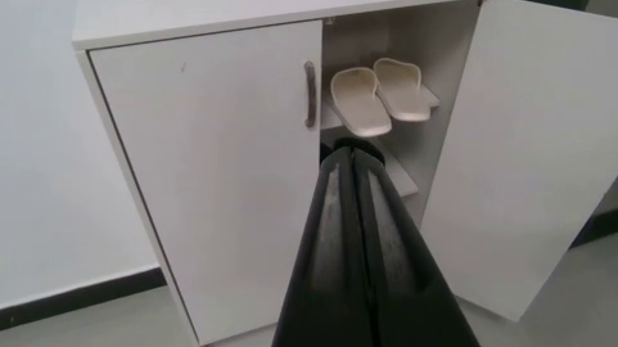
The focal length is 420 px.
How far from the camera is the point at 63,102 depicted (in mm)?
798

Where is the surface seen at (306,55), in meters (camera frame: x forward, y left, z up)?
(0.546, 0.004, 0.153)

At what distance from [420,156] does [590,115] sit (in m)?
0.344

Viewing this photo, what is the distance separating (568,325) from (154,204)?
1.170 metres

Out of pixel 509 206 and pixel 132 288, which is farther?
pixel 132 288

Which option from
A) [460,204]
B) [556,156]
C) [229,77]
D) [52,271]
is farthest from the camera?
[52,271]

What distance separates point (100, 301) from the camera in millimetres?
1168

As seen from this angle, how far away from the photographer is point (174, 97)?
1.694ft

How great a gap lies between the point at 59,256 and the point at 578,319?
4.636ft

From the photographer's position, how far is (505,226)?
32.41 inches

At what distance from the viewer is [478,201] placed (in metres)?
0.820

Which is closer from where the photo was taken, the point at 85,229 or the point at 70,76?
the point at 70,76

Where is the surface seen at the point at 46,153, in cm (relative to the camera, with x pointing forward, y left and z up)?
(85.4, 53.1, 4.0)

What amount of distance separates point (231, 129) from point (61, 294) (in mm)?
857

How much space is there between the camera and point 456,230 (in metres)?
0.898

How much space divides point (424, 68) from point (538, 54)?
0.774 feet

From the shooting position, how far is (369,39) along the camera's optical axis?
0.934 m

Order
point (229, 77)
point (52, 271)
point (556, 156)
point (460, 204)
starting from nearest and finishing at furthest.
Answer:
point (229, 77), point (556, 156), point (460, 204), point (52, 271)

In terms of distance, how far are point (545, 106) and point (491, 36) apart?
13.8cm

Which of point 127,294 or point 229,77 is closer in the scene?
point 229,77

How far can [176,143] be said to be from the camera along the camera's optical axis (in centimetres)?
55.9

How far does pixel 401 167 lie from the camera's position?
39.25 inches

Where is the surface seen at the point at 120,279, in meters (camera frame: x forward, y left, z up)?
(1.146, 0.517, -0.290)
